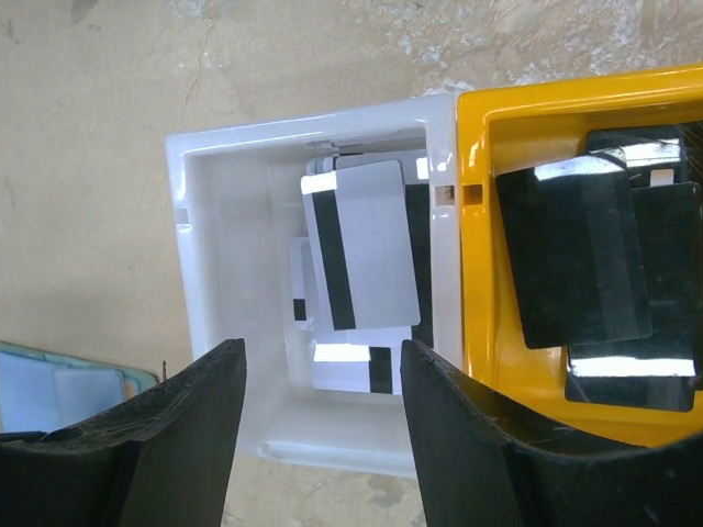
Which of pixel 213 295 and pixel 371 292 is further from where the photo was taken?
pixel 371 292

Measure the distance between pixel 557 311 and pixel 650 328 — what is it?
1.54 inches

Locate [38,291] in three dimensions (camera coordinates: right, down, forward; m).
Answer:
(-0.231, 0.021, 0.338)

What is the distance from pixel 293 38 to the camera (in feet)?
0.838

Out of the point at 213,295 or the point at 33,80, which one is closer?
the point at 213,295

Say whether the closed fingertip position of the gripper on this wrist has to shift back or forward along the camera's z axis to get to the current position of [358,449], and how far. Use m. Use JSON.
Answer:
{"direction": "forward", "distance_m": 0.086}

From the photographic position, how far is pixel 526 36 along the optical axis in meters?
0.225

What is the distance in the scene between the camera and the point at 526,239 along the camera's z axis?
22.5 cm

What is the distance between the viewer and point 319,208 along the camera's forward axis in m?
0.253

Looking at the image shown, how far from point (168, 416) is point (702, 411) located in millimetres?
246

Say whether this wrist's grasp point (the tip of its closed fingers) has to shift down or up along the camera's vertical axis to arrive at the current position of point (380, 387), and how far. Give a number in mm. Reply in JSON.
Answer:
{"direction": "down", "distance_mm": 41}

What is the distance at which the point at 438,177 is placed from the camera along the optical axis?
171 mm

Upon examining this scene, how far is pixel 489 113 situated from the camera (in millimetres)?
161

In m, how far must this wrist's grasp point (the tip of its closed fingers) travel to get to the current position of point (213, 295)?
0.085

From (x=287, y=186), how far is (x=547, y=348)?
15.9 centimetres

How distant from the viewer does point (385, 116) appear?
0.173 meters

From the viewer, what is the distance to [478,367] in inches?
6.98

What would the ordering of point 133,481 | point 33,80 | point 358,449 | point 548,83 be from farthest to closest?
1. point 33,80
2. point 358,449
3. point 548,83
4. point 133,481

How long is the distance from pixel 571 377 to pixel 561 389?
0.041ft

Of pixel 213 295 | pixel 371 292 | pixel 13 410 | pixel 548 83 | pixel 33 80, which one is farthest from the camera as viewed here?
pixel 13 410

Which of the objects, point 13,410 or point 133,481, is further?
point 13,410

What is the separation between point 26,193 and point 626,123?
367 mm

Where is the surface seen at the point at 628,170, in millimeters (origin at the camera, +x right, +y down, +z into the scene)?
(119, -40, 210)

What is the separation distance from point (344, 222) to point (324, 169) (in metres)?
0.030

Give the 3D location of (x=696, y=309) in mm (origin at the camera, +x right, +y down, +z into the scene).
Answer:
(149, 20, 211)

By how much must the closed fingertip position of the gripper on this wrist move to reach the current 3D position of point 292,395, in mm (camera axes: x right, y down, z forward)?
(-26, 52, 139)

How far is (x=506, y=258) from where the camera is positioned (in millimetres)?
237
